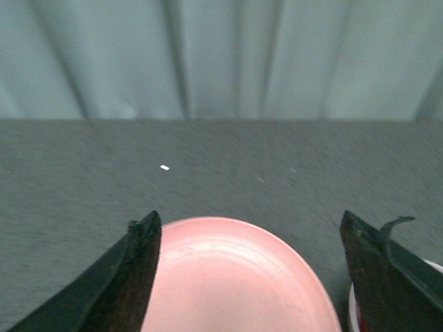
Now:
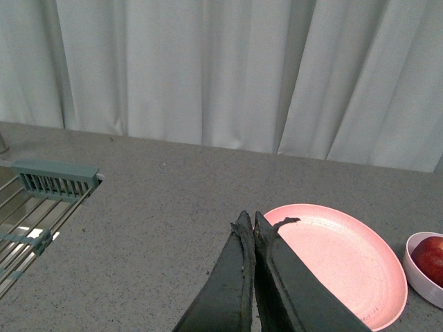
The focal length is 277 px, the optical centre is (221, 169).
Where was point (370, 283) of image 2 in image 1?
out of view
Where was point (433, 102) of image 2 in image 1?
[414, 9]
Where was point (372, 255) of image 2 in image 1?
[298, 305]
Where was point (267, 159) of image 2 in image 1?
[174, 130]
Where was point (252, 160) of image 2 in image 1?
[152, 134]
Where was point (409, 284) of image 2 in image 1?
out of view
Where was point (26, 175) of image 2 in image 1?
out of view
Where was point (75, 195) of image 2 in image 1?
out of view
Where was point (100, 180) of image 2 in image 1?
out of view
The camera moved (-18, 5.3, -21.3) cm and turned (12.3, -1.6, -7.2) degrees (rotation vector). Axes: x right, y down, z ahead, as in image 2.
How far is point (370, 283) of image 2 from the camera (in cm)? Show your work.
In image 1: out of view, so can't triangulate
Depth ≈ 40.0 cm
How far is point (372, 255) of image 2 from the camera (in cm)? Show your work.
In image 1: (298, 305)
Lens distortion: small
Corrected for the turn = (298, 305) rotated by (-12.3, 1.6, 7.2) degrees = (294, 402)
Parallax in y = 402 − 255 = 147 px
Pixels from centre = 402 − 169 = 233 px
Depth = (focal length × move down − pixels from centre × move ahead) ÷ parallax = (277 × 5.3 − 233 × (-21.3)) ÷ 147 = (1468.1 − (-4962.9)) ÷ 147 = 6431 ÷ 147 = 43.7 cm
